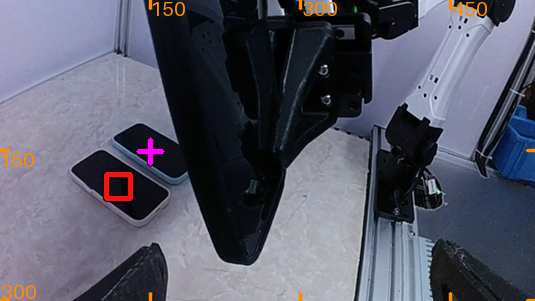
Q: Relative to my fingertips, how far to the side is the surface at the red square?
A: Left by 0.239 m
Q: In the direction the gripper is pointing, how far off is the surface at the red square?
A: 0.241 m
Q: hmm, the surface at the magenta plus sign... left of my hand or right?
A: Left
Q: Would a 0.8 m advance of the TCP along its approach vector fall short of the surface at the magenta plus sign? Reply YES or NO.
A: NO
